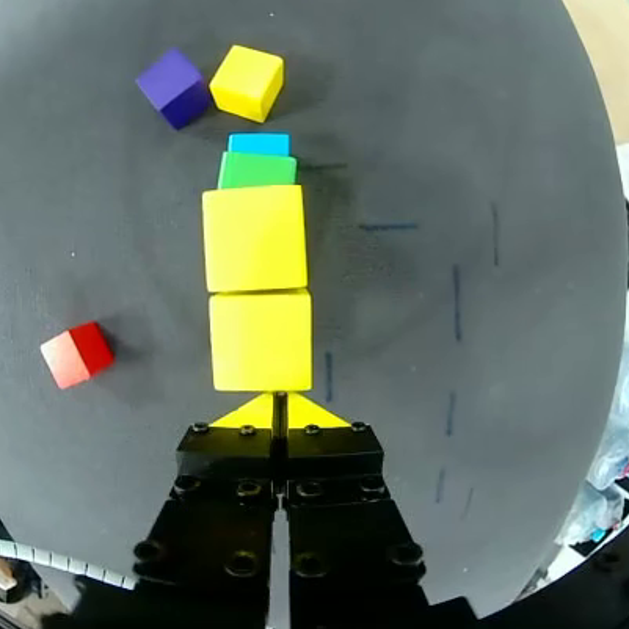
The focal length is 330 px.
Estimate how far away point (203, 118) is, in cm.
17.8
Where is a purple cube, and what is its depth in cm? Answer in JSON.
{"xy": [173, 85], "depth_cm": 14.9}
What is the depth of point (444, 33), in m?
0.17
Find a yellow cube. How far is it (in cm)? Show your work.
Pixel: (259, 331)
Endpoints: (210, 341), (311, 341)
Apparent size = 311 - 210 = 101 px
Physical size ~ 3.0 cm
Distance from the camera = focal length * physical size / apparent size = 330 * 3.0 / 101 = 9.8 cm
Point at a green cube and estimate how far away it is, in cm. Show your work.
Pixel: (242, 168)
Endpoints: (220, 170), (295, 170)
Apparent size = 295 - 220 = 75 px
Physical size ~ 2.9 cm
Distance from the camera = focal length * physical size / apparent size = 330 * 2.9 / 75 = 12.8 cm
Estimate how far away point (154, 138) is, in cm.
17.8
